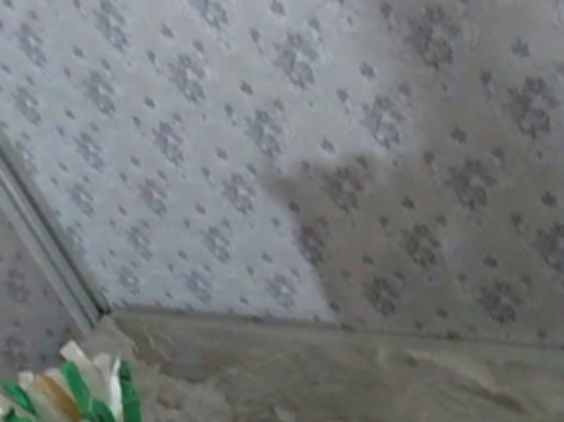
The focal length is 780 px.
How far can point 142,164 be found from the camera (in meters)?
0.826

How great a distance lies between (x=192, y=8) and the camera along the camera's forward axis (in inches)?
26.45

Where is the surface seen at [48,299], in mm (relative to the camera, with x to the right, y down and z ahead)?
(-307, 116, 991)

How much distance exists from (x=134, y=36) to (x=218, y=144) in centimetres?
12.7

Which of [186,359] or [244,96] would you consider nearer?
[244,96]

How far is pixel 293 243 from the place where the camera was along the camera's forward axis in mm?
798

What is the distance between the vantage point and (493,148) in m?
0.632

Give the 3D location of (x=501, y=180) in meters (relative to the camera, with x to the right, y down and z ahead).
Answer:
(0.170, -0.023, 0.646)

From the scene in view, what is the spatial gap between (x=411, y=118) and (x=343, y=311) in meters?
0.256

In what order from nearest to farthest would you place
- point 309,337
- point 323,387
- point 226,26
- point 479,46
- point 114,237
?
point 479,46 → point 226,26 → point 323,387 → point 309,337 → point 114,237

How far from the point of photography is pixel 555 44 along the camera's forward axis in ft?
1.845

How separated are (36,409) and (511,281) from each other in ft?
1.367

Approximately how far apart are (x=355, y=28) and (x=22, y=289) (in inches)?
22.08

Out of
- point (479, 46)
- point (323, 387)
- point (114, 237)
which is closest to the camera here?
point (479, 46)

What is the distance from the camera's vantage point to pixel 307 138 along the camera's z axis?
0.704 meters

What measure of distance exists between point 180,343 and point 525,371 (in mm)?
383

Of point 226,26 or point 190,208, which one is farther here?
point 190,208

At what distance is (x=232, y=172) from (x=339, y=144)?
12.7 cm

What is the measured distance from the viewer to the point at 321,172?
0.722 meters

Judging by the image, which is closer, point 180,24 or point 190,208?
point 180,24

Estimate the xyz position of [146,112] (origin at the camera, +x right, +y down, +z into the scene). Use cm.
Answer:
(-13.5, -9.7, 77.3)

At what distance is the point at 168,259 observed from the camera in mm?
911

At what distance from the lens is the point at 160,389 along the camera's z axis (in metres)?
0.835
